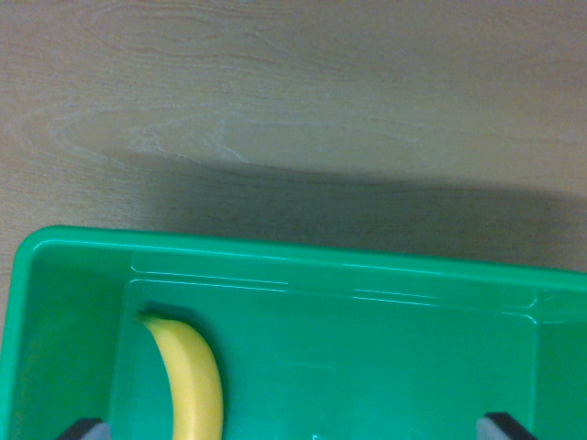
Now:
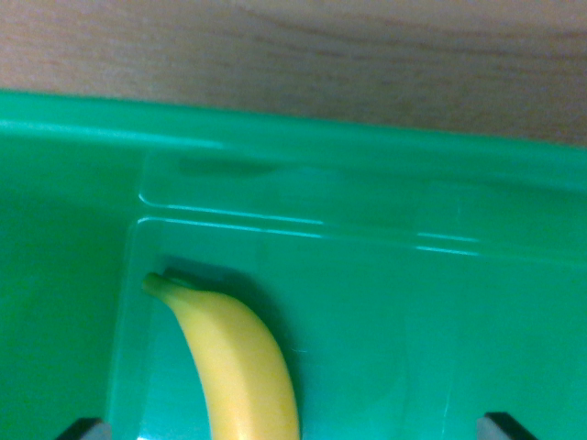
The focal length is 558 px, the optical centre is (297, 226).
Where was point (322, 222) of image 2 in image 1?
[235, 278]
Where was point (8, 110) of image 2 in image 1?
[82, 237]
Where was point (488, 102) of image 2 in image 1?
[327, 210]
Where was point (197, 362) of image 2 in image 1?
[164, 359]
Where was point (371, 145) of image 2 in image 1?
[231, 248]
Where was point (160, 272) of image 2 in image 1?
[143, 310]
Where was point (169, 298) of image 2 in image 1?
[148, 324]
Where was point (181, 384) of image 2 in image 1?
[155, 376]
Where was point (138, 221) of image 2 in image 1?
[131, 281]
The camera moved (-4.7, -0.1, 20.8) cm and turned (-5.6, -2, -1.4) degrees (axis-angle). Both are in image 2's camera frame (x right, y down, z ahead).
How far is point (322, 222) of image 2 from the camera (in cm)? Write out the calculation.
In image 1: (235, 278)
Lens distortion: small
Without the rotation = (235, 278) rotated by (5.6, 2, 1.4) degrees = (254, 222)
Shift in x = 254 - 322 = -68 px
Pixels from centre = 254 - 297 = -43 px
Depth = (focal length * move right - pixels from centre * move ahead) / shift = (558 * (-4.7) - (-43) * 20.8) / (-68) = (-2622.6 - (-894.4)) / (-68) = -1728.2 / (-68) = 25.4 cm
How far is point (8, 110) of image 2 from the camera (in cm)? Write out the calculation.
In image 1: (82, 237)
Lens distortion: small
Without the rotation = (82, 237) rotated by (5.6, 2, 1.4) degrees = (104, 178)
Shift in x = 104 - 8 = 96 px
Pixels from centre = 104 - 297 = -193 px
Depth = (focal length * move right - pixels from centre * move ahead) / shift = (558 * (-4.7) - (-193) * 20.8) / 96 = (-2622.6 - (-4014.4)) / 96 = 1391.8 / 96 = 14.5 cm
